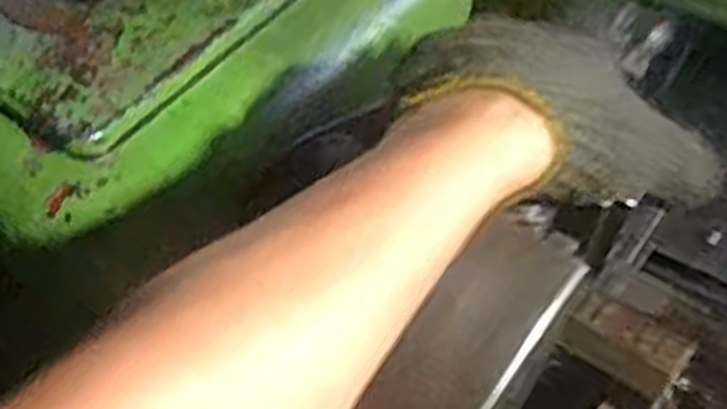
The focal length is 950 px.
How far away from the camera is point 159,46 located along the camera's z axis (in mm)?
526

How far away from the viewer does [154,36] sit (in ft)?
1.74

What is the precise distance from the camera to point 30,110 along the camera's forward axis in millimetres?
492

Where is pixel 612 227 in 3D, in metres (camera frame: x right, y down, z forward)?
(0.109, 0.010, 0.462)

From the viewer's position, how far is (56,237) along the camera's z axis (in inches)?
18.62

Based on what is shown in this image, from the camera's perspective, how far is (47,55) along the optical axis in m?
0.51

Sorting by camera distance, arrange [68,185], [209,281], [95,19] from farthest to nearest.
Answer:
[95,19] → [68,185] → [209,281]

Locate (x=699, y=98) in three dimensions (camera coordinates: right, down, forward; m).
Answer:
(0.571, -0.188, 1.809)

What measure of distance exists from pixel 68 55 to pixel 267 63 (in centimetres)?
11.4

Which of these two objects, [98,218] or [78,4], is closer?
[98,218]

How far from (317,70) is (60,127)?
0.17 metres

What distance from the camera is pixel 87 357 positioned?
25.9cm

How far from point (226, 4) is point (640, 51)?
1.19 m

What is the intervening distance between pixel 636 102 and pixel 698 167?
0.04 metres

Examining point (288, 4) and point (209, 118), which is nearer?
point (209, 118)

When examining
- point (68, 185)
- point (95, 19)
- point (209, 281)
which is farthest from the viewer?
point (95, 19)

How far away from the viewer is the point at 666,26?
160.4 centimetres

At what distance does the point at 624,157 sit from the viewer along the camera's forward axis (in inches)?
16.09

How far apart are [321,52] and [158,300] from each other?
0.32 meters

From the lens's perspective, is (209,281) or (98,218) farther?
(98,218)

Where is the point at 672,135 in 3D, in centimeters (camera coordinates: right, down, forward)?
(12.2, -2.8, 41.9)

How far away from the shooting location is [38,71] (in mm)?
506

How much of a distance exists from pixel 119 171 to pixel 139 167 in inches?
0.44
